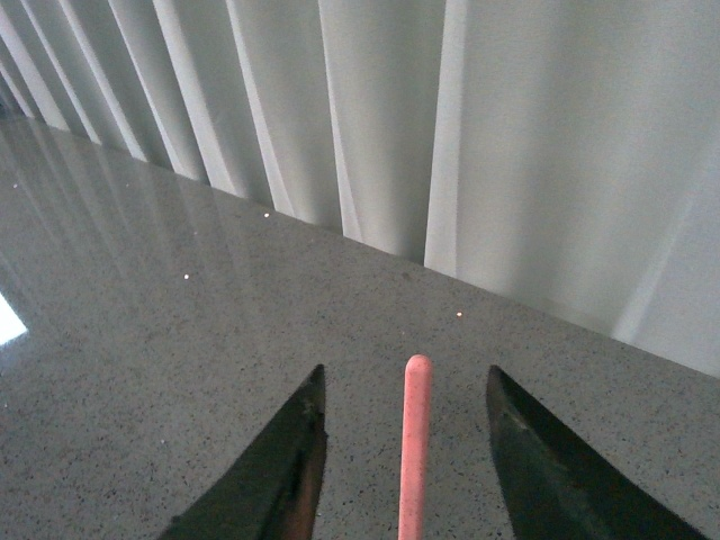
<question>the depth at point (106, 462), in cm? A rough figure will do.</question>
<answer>Its depth is about 35 cm.</answer>
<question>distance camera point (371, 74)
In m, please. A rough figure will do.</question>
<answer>Point (371, 74) sits about 0.41 m away.</answer>
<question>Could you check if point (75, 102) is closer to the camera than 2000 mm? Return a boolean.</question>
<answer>true</answer>
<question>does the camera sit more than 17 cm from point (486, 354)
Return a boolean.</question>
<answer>true</answer>
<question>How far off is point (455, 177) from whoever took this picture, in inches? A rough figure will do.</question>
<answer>It's 16 in away.</answer>
